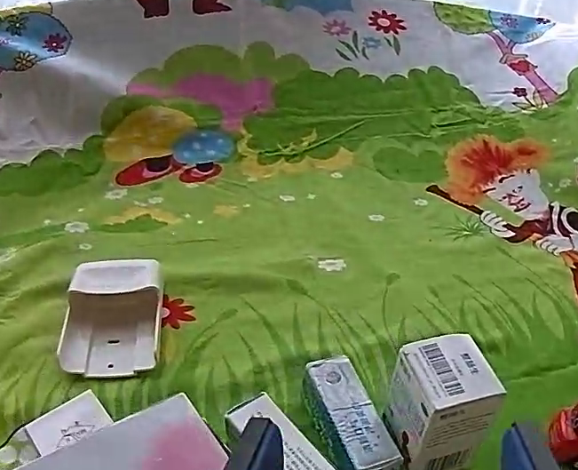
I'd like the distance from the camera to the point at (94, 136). 493 mm from the camera.
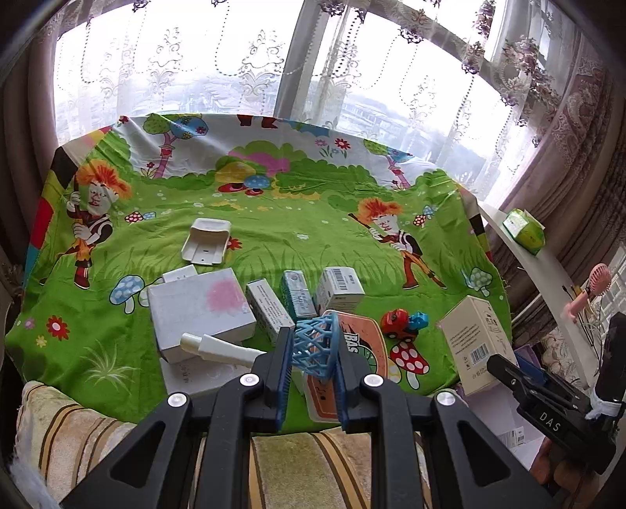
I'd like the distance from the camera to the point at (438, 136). 606 mm from the camera.
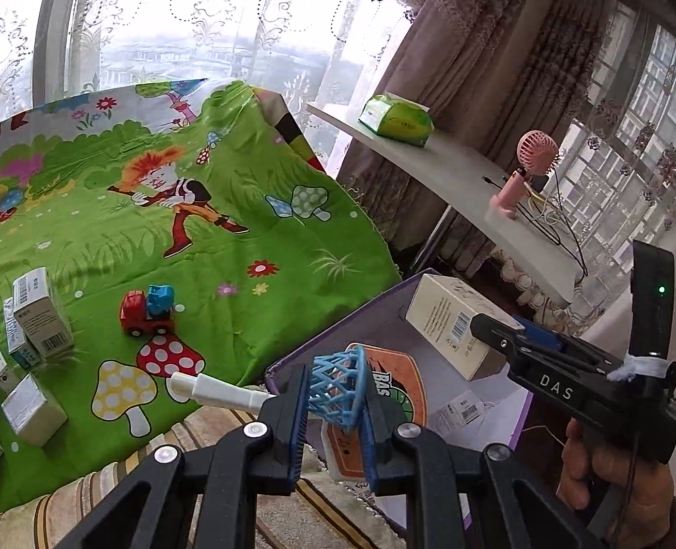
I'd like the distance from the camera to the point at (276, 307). 292 mm from the camera.
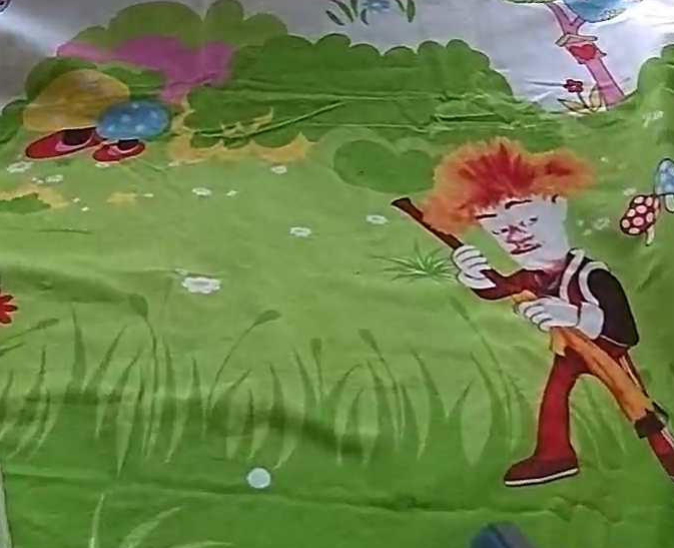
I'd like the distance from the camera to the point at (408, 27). 490 mm from the camera.
